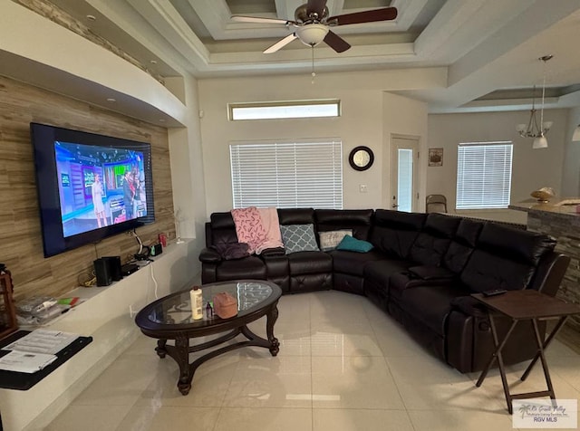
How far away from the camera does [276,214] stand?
4.54 m

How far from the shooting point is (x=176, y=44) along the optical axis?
3.48 meters

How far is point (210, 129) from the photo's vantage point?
4.95 m

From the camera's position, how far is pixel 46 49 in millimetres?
1903

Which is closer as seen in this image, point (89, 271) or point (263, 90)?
point (89, 271)

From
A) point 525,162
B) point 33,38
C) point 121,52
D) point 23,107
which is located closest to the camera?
point 33,38

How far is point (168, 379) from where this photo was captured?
2.40m

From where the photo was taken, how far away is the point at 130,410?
6.87 ft

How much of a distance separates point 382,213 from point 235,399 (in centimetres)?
309

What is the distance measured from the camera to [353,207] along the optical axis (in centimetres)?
503

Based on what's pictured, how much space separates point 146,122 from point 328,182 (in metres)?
2.67

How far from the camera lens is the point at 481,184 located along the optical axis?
22.1 ft

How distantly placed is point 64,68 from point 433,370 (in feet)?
10.8

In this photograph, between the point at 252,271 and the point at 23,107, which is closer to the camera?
the point at 23,107

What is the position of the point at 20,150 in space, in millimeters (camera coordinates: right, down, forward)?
(-1817, -437, 2158)

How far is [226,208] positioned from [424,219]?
294cm

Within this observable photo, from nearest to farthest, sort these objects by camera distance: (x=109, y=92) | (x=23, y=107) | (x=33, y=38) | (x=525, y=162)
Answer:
(x=33, y=38)
(x=23, y=107)
(x=109, y=92)
(x=525, y=162)

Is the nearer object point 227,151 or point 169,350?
point 169,350

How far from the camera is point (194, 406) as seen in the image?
2115 millimetres

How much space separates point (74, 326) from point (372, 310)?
2726 millimetres

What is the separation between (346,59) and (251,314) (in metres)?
3.47

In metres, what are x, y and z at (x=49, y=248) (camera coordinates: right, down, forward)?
(-1.69, 0.23, 2.25)

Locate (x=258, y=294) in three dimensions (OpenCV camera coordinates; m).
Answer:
(-0.27, 0.68, 2.74)
